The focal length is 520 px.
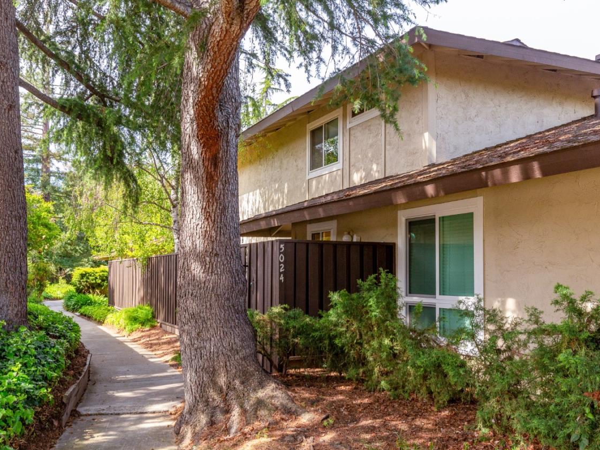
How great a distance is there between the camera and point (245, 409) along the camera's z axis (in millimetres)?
5554

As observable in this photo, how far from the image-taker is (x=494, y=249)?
732 centimetres

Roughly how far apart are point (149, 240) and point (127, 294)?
245cm

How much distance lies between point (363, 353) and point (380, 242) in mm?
3050

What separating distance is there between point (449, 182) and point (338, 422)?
10.6ft

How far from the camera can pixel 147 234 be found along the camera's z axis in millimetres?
18826

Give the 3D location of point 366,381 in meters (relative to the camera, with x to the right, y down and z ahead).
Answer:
(0.84, 1.98, 6.56)

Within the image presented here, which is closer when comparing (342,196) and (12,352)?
(12,352)

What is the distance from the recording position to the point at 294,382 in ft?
23.9

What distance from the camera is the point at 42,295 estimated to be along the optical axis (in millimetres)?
26021

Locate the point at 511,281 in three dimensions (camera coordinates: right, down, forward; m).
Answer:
(2.84, 0.76, 7.09)

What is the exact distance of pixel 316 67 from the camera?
8.24 metres

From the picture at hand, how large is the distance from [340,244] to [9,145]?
5.59 metres

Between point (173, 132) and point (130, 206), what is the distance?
348 centimetres

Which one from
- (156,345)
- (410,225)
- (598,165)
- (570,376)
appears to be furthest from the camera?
(156,345)

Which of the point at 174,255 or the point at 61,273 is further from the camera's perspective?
the point at 61,273

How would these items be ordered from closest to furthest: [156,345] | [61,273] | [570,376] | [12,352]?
[570,376]
[12,352]
[156,345]
[61,273]

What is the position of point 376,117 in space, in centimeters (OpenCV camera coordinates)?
(148, -208, 1019)

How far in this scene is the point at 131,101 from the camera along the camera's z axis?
9.05 m

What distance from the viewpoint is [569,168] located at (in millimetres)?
5284

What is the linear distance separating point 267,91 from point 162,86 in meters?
2.33

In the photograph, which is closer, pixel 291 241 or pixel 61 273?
pixel 291 241

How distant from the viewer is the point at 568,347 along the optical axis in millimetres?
4271
